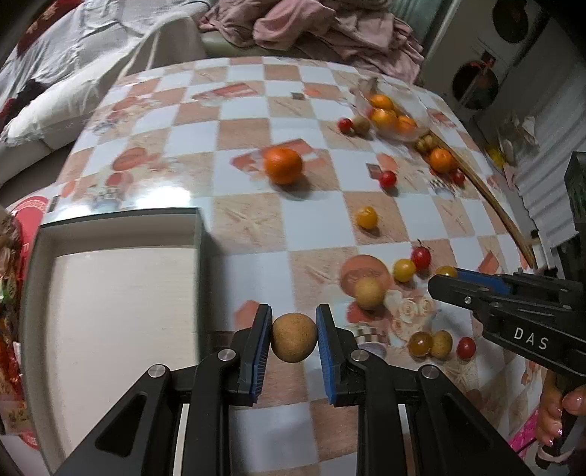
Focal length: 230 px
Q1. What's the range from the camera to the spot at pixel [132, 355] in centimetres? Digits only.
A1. 13.6

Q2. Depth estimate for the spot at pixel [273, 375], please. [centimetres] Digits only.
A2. 15.5

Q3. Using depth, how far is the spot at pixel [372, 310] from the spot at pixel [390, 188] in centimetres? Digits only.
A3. 14.8

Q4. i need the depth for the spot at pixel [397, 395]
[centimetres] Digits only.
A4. 5.8

